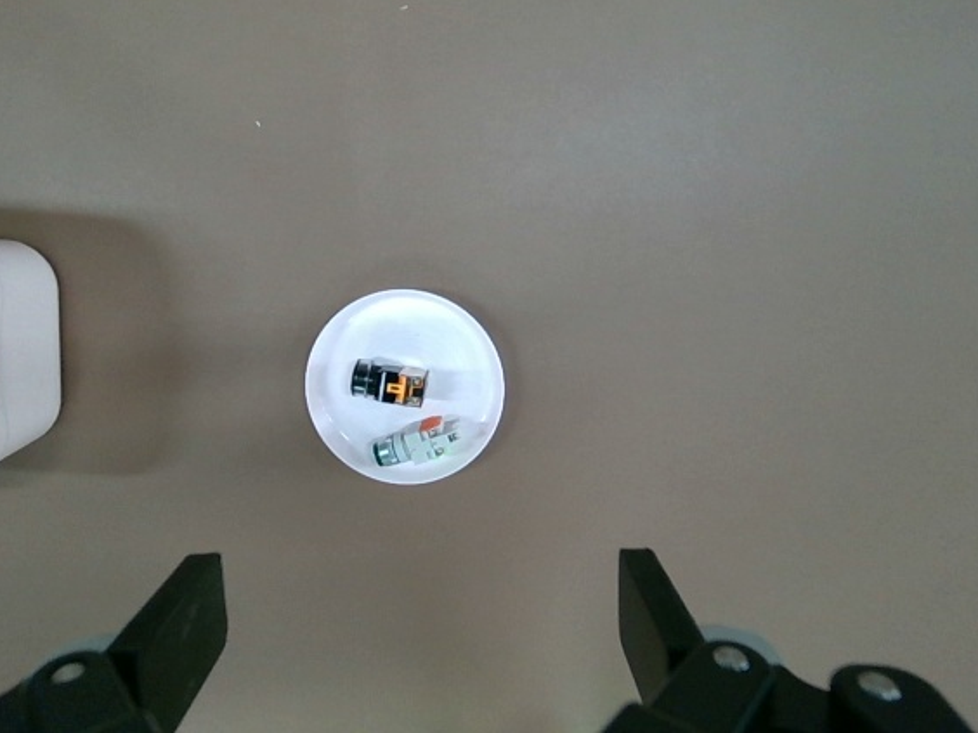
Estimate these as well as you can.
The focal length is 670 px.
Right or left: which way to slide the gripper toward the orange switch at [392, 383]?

left

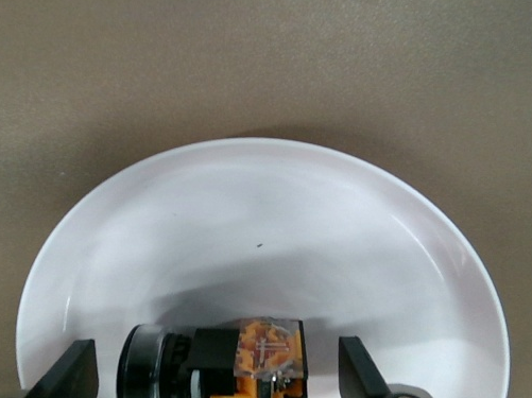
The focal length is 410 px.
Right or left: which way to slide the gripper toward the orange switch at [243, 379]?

right

